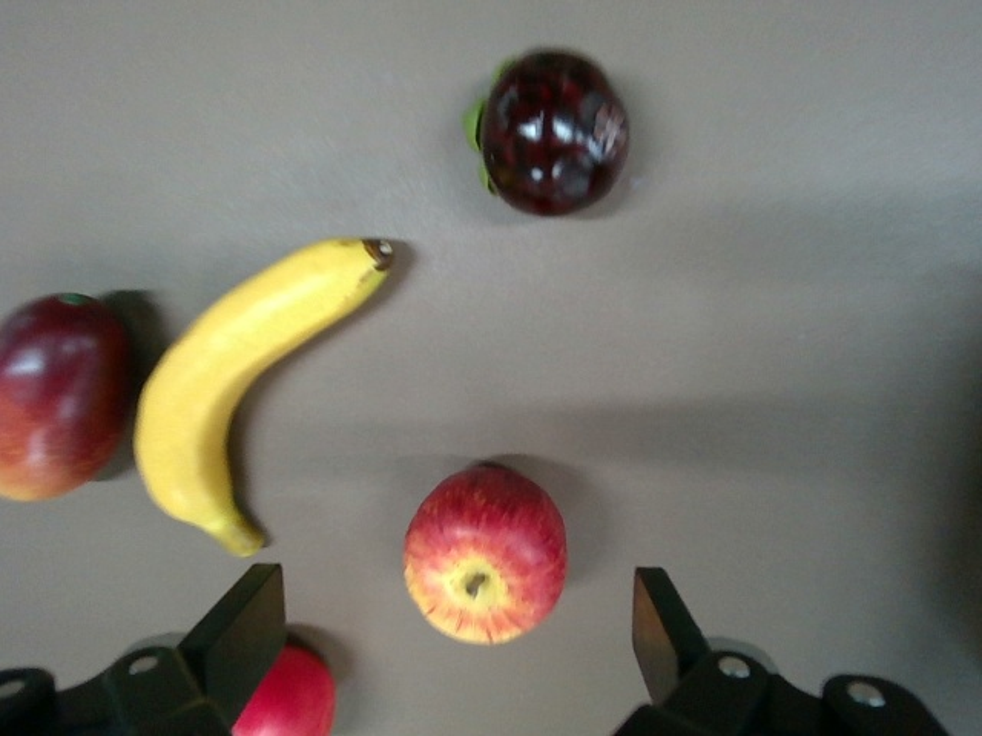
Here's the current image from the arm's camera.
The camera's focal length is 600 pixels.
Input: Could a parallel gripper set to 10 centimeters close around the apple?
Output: yes
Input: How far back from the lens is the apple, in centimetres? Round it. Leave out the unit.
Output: 24
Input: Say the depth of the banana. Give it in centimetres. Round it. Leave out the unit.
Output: 28
